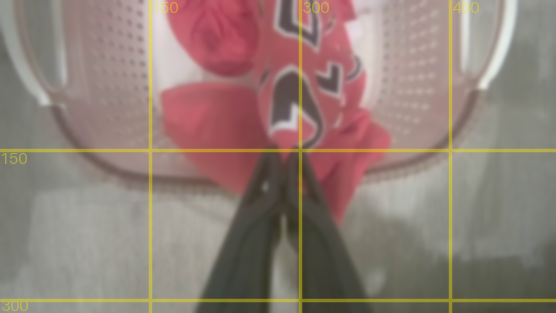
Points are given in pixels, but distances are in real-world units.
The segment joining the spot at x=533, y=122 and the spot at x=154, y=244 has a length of 507 mm.
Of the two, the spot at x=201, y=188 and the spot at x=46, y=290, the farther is the spot at x=46, y=290.
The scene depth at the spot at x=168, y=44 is 305 mm.
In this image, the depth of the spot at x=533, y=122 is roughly 403 mm.
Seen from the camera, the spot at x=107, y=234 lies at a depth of 378 mm.
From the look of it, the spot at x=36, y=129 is 353 mm from the camera.
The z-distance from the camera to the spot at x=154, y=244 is 384 mm.
